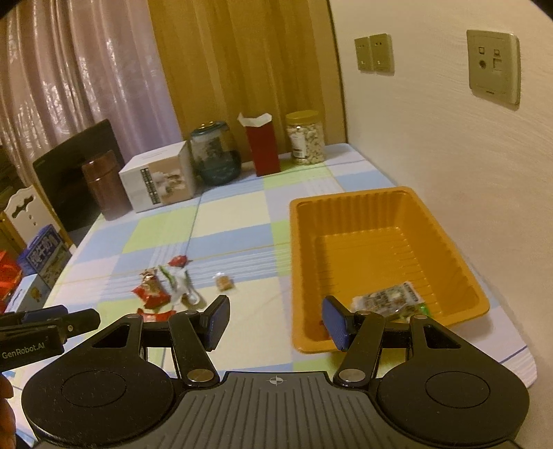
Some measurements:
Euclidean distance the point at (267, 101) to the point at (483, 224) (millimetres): 630
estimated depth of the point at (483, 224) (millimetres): 274
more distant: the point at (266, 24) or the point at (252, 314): point at (266, 24)
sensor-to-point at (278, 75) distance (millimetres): 629
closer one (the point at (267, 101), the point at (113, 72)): point at (267, 101)
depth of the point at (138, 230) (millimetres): 587
